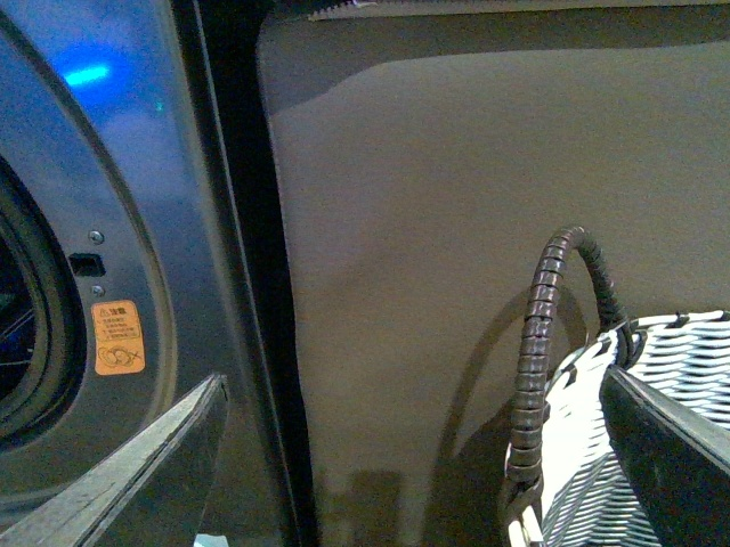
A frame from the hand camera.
In camera terms, the target is the white woven basket located at (673,365): what left/right, up/down and forward/back move should the washing machine located at (127,205) make to get there? (in cm)
Answer:
Right 35.3 cm, down 10.3 cm, forward 5.4 cm
In the wrist camera image, does the dark wrapped handle located at (536,343) need to be moved right or left to be at the white woven basket located at (673,365)?
Answer:
Right
Does forward motion of 10 cm put the gripper's fingertips on the far side of the point level with the dark wrapped handle located at (536,343)?
Answer:
Yep
Going by the picture alone, is the dark wrapped handle located at (536,343) up or down from the washing machine located at (127,205)? One word.
Answer:
Down
